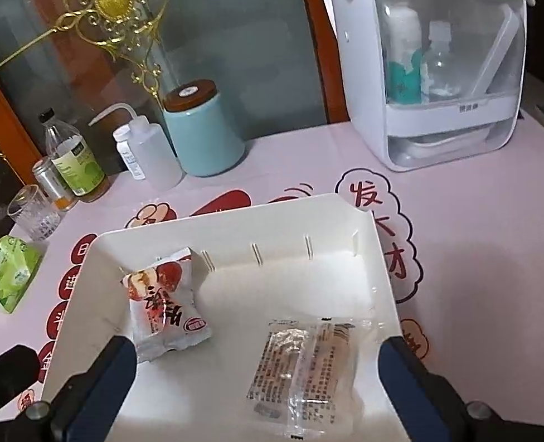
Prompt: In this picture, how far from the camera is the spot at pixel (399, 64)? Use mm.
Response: About 373 mm.

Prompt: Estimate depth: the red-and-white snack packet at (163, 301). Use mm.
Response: About 333 mm.

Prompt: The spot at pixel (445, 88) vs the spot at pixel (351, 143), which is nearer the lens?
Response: The spot at pixel (445, 88).

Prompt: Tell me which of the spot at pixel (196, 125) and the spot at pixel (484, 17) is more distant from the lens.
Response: The spot at pixel (196, 125).

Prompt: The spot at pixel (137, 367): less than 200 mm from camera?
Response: No.

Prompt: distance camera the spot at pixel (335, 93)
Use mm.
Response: About 560 mm.

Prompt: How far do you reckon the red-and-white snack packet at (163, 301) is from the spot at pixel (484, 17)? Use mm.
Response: About 511 mm.

